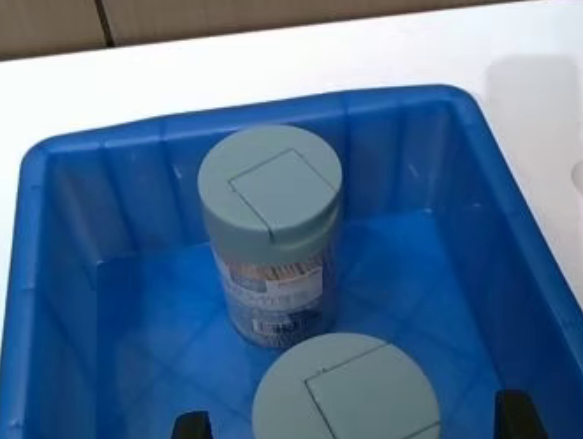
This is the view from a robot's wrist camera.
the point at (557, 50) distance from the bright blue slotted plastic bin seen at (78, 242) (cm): 30.0
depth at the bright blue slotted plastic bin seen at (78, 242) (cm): 28.0
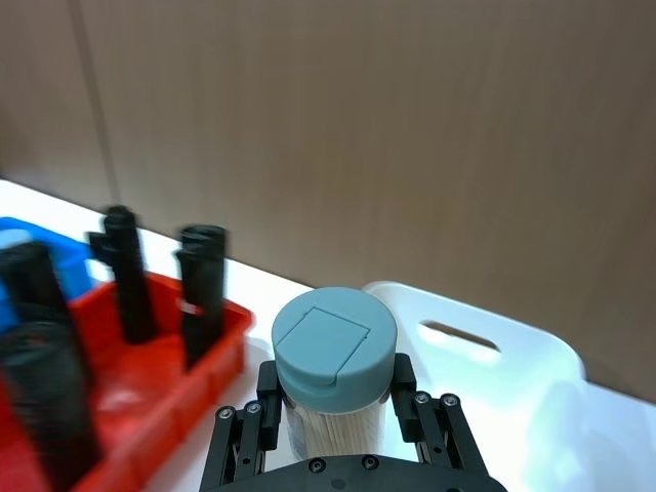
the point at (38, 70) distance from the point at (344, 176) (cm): 53.8
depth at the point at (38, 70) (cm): 63.4
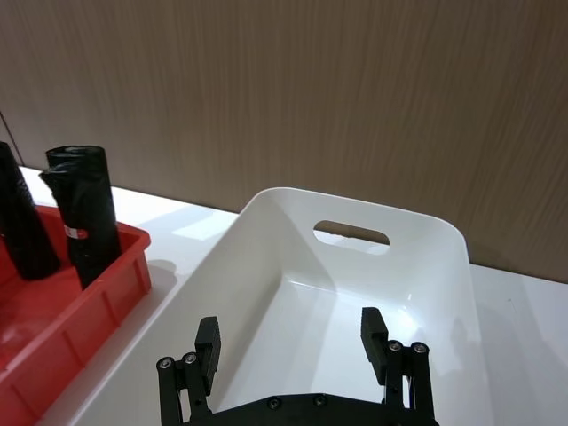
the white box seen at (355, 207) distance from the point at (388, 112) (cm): 11.7
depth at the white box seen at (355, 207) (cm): 34.1
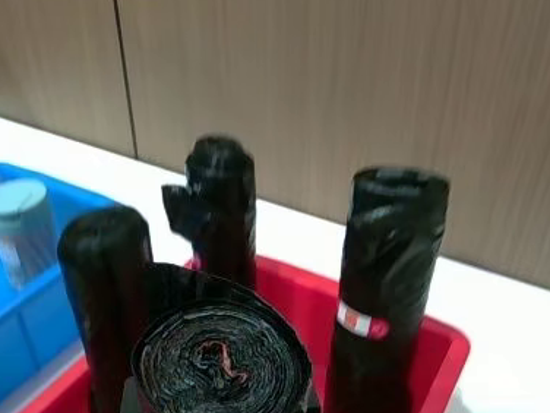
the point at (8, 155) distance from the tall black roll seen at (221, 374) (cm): 61.4
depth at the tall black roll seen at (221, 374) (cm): 13.1
